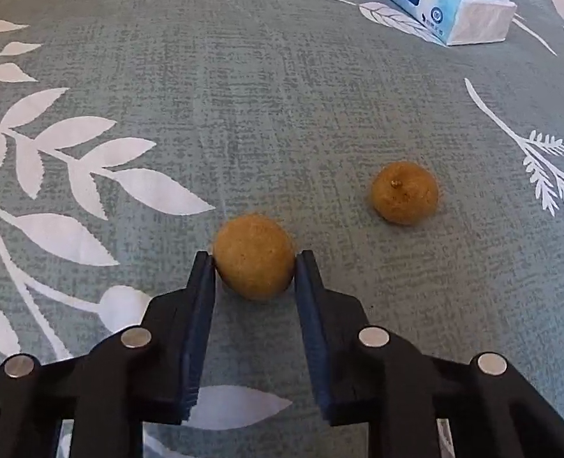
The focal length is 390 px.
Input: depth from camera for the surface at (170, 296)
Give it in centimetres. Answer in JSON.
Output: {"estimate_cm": 10.0}
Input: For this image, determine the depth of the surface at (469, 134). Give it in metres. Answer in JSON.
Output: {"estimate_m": 0.207}
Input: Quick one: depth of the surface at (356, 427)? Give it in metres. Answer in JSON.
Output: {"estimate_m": 0.120}
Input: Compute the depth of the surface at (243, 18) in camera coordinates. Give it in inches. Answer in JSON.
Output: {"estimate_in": 8.7}
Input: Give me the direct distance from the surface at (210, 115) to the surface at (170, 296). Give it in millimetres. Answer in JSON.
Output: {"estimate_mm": 104}
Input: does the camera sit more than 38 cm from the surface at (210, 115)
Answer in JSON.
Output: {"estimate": false}
